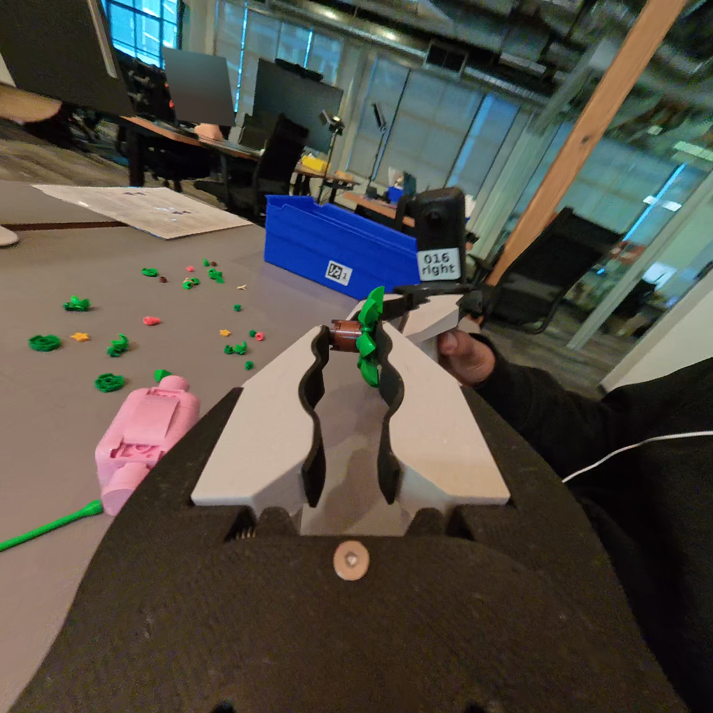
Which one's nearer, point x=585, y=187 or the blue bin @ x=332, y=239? the blue bin @ x=332, y=239
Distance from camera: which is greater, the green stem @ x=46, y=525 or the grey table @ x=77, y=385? the grey table
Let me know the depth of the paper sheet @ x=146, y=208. about 539 millimeters
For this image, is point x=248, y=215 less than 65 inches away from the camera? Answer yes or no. no
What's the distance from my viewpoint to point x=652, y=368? about 2368 millimeters
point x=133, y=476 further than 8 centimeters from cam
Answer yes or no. yes
